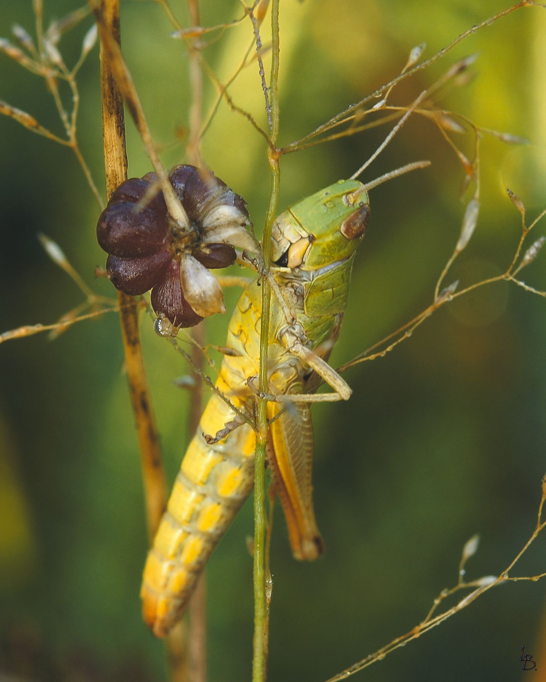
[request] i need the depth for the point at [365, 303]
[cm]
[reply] I'd say 5.9cm.
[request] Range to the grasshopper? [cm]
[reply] Maybe 4.4cm.
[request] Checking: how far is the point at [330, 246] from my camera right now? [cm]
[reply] It's roughly 4.2cm from the lens.
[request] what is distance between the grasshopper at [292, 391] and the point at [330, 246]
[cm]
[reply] Roughly 0.7cm in a straight line.
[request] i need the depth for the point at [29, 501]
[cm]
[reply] Depth: 5.9cm.
